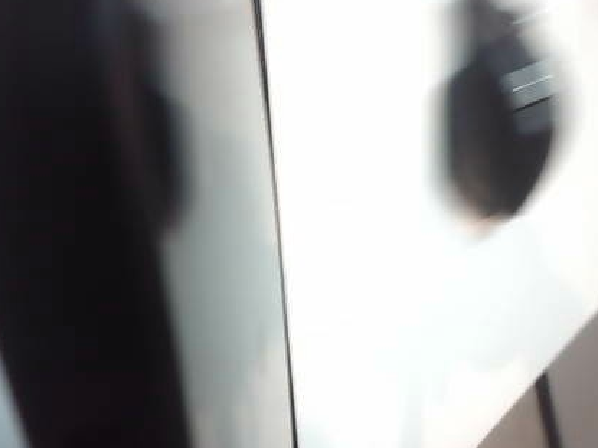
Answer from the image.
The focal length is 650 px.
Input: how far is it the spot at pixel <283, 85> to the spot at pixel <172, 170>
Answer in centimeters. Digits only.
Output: 5.8
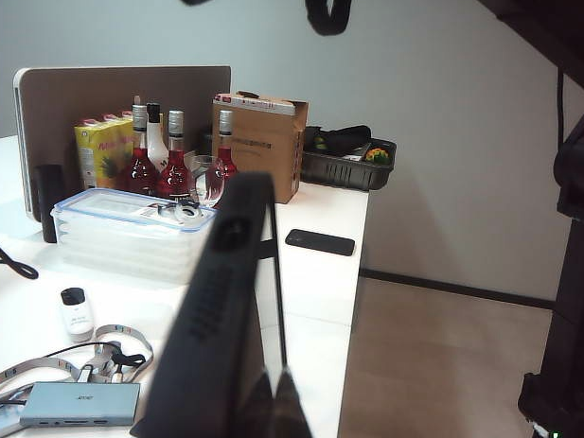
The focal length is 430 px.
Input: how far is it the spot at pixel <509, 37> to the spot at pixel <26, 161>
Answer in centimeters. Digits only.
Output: 193.5
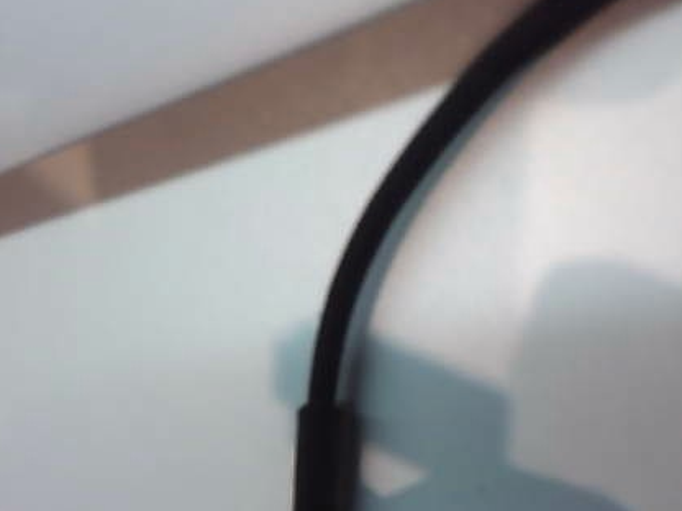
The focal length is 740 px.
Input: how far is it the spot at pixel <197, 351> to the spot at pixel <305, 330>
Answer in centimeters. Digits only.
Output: 1.8
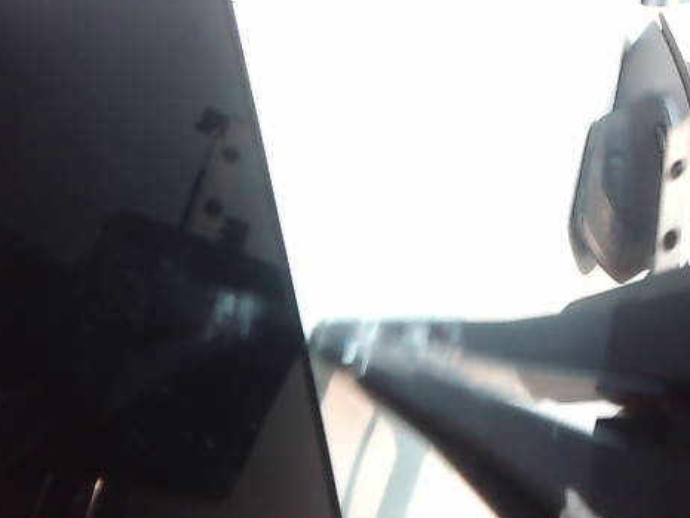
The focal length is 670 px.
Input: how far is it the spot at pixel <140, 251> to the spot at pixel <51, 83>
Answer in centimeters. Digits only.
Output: 2.7
